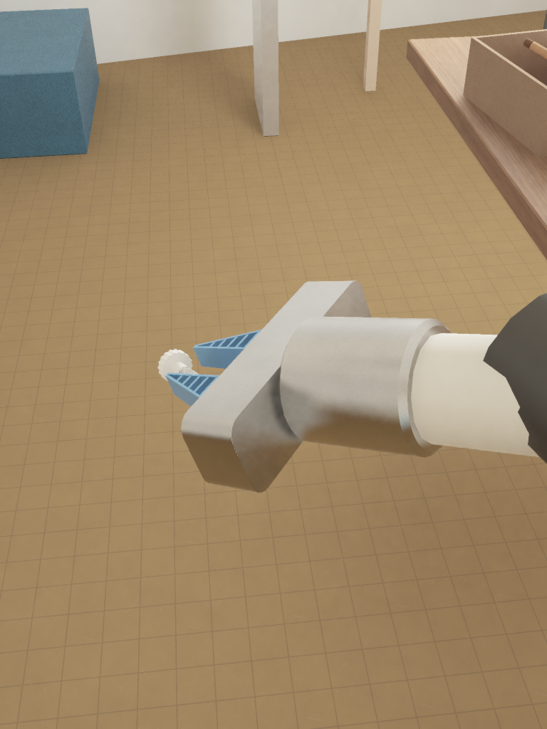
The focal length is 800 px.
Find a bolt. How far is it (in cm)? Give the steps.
Position in the image: (175, 363)
Edge pixels: (158, 367), (190, 360)
Size in pixels = sqrt((190 - 158)^2 + (367 - 360)^2) = 33 px
Physical size: about 1.9 cm
Depth = focal length * physical size / size in pixels = 800 * 1.9 / 33 = 46.1 cm
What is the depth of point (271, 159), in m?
2.439
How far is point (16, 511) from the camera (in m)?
1.382
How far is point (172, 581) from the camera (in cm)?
126.7
